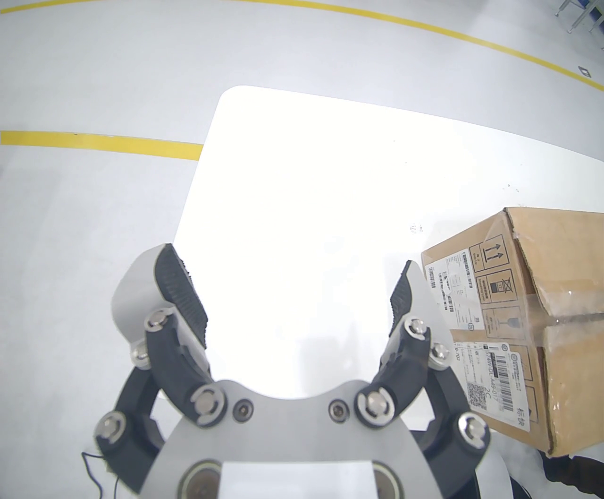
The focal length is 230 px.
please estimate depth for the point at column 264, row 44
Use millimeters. 1377 millimeters
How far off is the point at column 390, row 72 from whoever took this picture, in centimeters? 137 centimeters
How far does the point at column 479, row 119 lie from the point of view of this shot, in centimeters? 132 centimeters
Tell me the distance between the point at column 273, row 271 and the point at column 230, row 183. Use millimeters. 181 millimeters
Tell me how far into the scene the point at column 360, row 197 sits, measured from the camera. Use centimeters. 41 centimeters
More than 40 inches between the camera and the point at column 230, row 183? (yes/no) No
